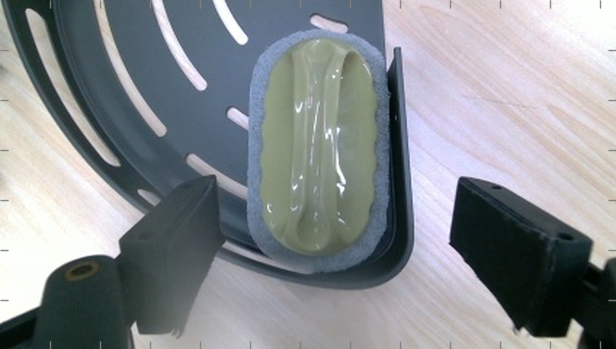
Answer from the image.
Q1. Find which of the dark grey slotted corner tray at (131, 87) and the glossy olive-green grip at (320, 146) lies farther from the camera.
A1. dark grey slotted corner tray

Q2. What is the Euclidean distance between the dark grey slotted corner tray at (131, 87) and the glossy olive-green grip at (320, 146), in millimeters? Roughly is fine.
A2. 143

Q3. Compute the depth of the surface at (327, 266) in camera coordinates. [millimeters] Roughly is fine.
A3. 172

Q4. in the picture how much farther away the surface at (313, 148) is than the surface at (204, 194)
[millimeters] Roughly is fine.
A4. 71

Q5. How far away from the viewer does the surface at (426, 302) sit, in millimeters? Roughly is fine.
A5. 196

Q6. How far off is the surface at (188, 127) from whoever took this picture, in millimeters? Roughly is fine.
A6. 208

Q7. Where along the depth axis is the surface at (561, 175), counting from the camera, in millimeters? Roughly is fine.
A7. 193

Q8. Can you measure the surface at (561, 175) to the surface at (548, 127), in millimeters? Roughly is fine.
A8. 31

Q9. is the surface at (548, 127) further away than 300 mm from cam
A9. no

